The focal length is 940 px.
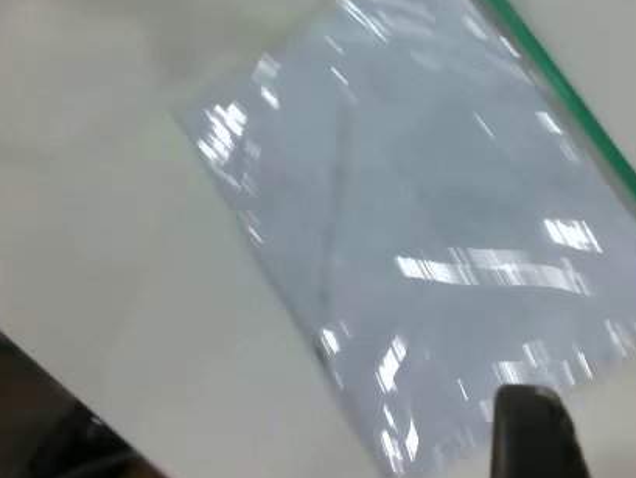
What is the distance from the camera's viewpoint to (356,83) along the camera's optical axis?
64.3cm

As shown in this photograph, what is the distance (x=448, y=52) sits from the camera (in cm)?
63.1

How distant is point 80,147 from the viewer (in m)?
0.69

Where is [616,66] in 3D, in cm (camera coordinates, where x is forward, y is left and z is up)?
(59.7, -19.0, 11.0)

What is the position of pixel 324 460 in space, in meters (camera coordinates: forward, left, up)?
(0.592, -0.004, -0.136)

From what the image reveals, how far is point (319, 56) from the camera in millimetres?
656

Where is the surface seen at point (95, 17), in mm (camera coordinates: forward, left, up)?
(716, 169, 168)

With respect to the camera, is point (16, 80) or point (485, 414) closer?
point (485, 414)

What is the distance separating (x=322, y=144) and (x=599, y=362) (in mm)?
226

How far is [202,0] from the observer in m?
0.69

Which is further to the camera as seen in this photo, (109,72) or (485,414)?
(109,72)

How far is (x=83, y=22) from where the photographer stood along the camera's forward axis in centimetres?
71.9

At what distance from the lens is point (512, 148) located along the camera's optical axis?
60.4cm

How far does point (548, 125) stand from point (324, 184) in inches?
5.93

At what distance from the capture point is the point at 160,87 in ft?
2.25

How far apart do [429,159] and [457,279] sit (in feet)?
0.27

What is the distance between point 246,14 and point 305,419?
0.29 meters

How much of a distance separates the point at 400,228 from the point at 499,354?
0.10 m

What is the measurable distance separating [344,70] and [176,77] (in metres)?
0.13

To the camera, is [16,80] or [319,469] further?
[16,80]

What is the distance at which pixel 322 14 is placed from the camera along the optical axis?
2.170 feet
